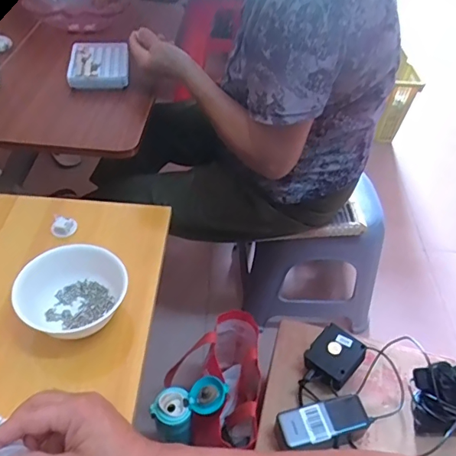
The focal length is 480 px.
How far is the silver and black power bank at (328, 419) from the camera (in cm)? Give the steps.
Endpoints: (276, 438), (366, 414)
True span ≈ 13.6 cm
Span in pixels = √((366 - 276)² + (438 - 414)²) = 93 px
Distance from the camera = focal length × true span / span in pixels = 480 × 13.6 / 93 = 70.2 cm
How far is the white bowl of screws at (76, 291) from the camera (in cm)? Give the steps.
Endpoints: (11, 292), (126, 292)
True span ≈ 12.8 cm
Span in pixels = 126 - 11 = 115 px
Distance from the camera = focal length × true span / span in pixels = 480 × 12.8 / 115 = 53.4 cm
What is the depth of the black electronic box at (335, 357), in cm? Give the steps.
Endpoints: (348, 332), (313, 376)
True span ≈ 9.1 cm
Span in pixels = √((348 - 313)² + (376 - 332)²) = 56 px
Distance from the camera = focal length × true span / span in pixels = 480 × 9.1 / 56 = 78.0 cm
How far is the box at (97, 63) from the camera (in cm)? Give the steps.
Endpoints: (67, 68), (129, 68)
True span ≈ 11.0 cm
Span in pixels = 129 - 67 = 62 px
Distance from the camera = focal length × true span / span in pixels = 480 × 11.0 / 62 = 85.2 cm
